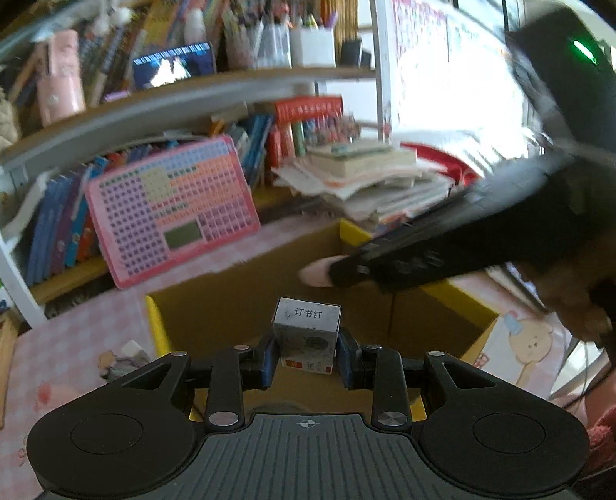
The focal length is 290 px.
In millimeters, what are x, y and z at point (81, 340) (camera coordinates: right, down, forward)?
(-376, 124, 352)

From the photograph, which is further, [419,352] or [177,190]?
[177,190]

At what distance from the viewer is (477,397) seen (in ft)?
0.20

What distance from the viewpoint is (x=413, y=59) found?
102.7 cm

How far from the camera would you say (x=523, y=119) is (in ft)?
6.89

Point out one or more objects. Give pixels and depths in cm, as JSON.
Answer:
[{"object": "open yellow cardboard box", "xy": [239, 304], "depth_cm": 31.6}, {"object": "small grey staple box", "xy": [307, 334], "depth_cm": 12.5}]

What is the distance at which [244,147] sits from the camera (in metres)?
0.61

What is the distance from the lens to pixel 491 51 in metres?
1.34

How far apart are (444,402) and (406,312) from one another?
0.801 feet

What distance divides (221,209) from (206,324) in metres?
0.31

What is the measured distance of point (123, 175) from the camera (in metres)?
0.44

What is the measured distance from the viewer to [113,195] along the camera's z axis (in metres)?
0.43

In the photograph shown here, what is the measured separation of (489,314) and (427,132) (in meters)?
1.29

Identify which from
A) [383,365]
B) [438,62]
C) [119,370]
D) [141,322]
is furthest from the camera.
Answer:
[438,62]

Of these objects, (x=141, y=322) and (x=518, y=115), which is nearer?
(x=141, y=322)

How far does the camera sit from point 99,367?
1.021ft

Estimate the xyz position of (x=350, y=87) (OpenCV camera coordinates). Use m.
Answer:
(0.149, -0.640, 0.888)

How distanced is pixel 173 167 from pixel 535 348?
26.62 inches
